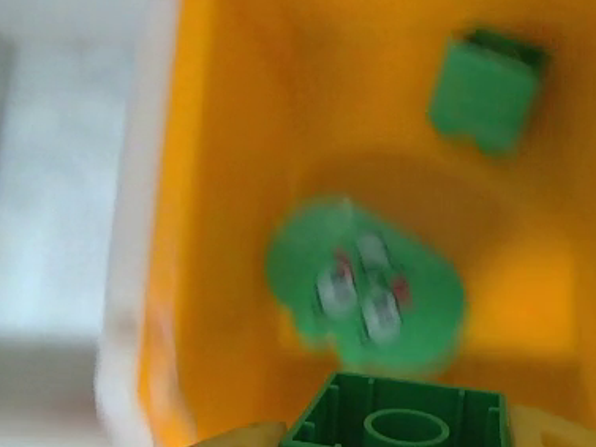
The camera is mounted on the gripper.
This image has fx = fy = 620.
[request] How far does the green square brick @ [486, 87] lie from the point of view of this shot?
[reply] around 18.5 cm
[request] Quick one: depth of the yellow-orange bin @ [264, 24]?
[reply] around 18.6 cm
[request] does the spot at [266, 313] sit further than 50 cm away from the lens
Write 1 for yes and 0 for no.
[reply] 0
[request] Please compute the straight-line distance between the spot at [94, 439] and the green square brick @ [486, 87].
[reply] around 15.8 cm
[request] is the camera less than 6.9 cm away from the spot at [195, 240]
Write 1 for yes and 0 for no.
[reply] 0
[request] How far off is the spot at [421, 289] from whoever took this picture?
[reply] around 17.5 cm
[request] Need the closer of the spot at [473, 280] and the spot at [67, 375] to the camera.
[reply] the spot at [473, 280]
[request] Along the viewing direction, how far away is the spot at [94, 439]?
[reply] around 19.0 cm
